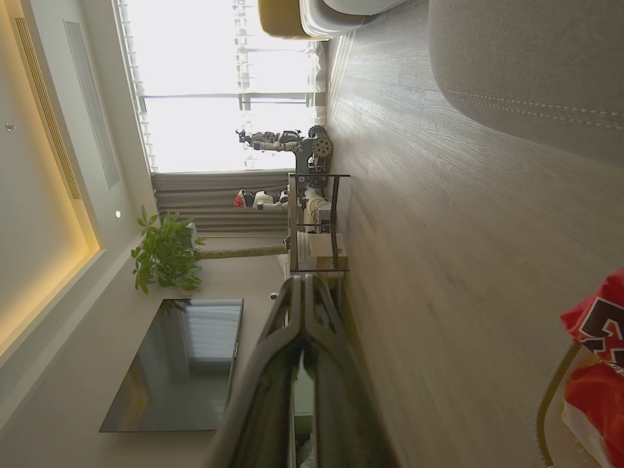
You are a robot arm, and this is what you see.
How far does the camera sit from the spot at pixel x=1, y=223?
Around 249cm.
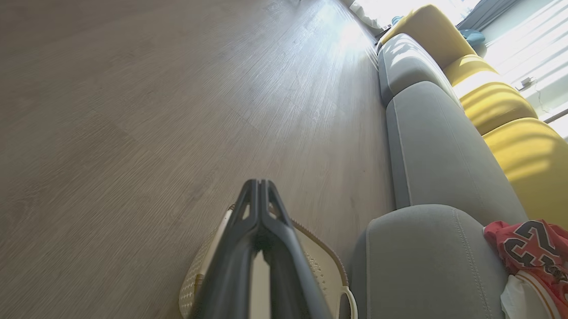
How far does the camera sit from the spot at pixel x=322, y=91?
Around 137cm.
